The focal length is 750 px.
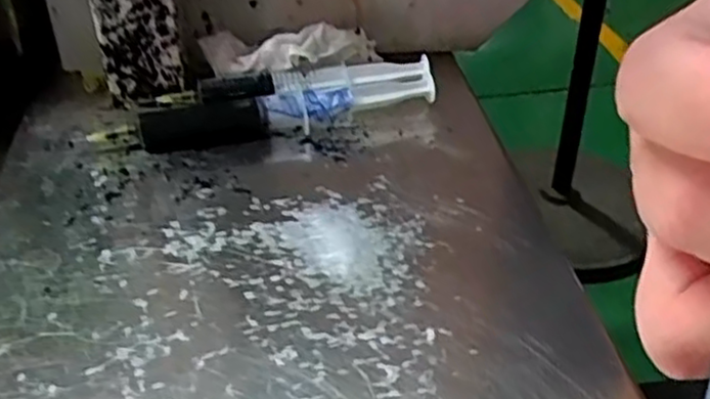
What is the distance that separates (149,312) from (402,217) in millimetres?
109

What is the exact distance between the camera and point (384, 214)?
321mm

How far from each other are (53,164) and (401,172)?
16.3 cm

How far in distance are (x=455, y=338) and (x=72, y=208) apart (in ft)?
0.574

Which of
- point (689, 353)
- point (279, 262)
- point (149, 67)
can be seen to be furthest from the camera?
point (149, 67)

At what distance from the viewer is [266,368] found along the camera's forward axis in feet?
0.826

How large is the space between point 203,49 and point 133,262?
0.531 feet

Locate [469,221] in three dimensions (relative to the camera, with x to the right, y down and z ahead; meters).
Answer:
(0.048, 0.009, 0.318)

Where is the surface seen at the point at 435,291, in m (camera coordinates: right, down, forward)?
(0.030, 0.034, 0.283)

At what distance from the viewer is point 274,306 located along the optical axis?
276 millimetres

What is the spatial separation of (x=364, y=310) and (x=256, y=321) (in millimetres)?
39

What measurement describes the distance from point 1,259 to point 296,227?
0.381ft

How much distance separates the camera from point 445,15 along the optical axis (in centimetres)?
44.0

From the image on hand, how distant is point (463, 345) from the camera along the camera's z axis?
0.852 feet

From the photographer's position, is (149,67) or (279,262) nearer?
(279,262)

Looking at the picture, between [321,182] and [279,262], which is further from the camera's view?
[321,182]

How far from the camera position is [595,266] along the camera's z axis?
4.825ft

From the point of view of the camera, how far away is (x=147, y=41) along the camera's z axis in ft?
1.259

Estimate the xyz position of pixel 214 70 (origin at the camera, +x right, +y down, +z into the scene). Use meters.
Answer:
(-0.077, -0.071, 0.414)

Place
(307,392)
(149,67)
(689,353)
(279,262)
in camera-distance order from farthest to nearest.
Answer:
(149,67) > (279,262) > (307,392) > (689,353)

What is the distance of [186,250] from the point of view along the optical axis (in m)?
0.301

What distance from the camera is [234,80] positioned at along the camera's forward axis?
39.3 cm

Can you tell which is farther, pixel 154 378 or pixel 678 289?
pixel 154 378
